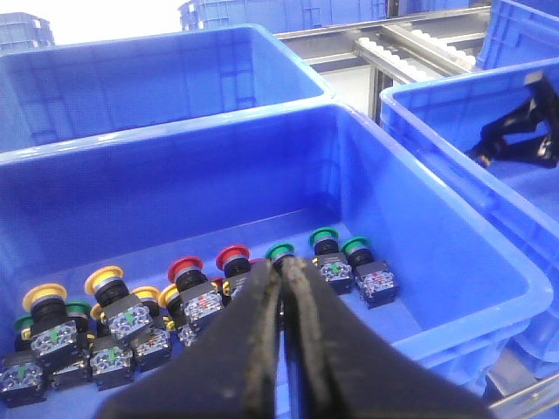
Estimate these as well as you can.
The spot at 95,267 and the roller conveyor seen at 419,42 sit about ninety-seven centimetres from each other.
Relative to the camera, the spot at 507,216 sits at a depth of thirty-eight centimetres.
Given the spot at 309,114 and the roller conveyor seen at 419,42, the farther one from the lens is the roller conveyor seen at 419,42.
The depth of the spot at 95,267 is fifty-one centimetres.
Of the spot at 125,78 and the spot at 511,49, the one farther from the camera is the spot at 511,49.
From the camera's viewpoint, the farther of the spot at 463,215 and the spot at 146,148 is the spot at 146,148.
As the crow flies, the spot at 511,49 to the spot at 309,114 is sixty-two centimetres.
